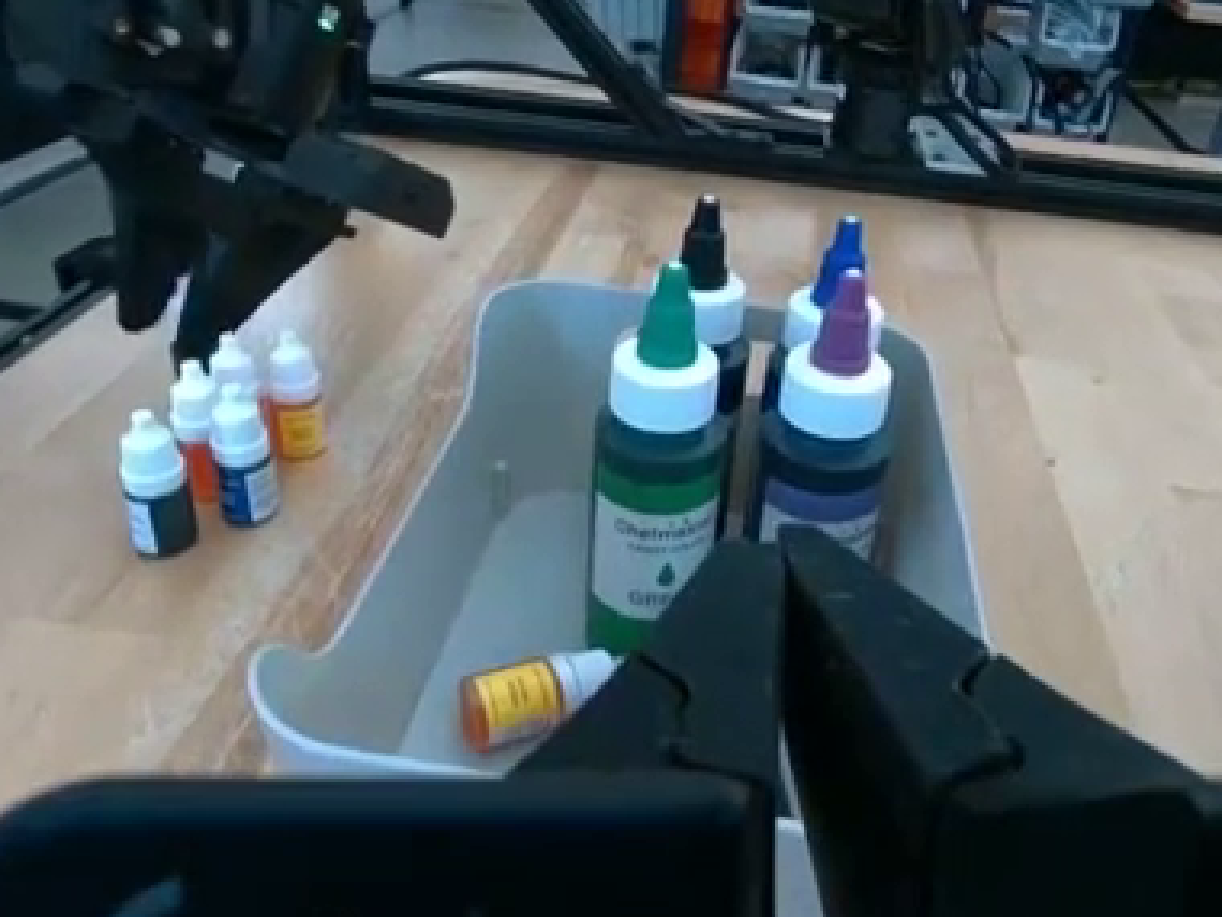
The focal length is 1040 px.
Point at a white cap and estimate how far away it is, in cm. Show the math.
Location: (149, 458)
Opposite edges: (152, 413), (152, 497)
Apparent span = 497 - 413 = 84 px
Physical span ≈ 2.6 cm
Distance = focal length * physical span / apparent span = 1040 * 2.6 / 84 = 32.2 cm
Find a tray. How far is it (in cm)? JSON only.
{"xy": [471, 590], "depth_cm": 32.3}
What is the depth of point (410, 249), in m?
0.547
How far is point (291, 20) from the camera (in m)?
0.356
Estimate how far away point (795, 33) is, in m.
2.208
